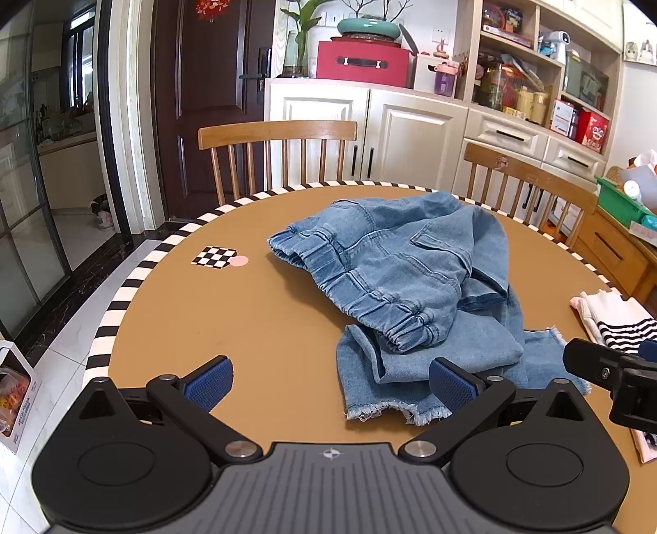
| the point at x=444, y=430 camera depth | 3 in |
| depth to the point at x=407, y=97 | 43 in |
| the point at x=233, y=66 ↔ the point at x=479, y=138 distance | 57 in |
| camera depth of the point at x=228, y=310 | 13 in |
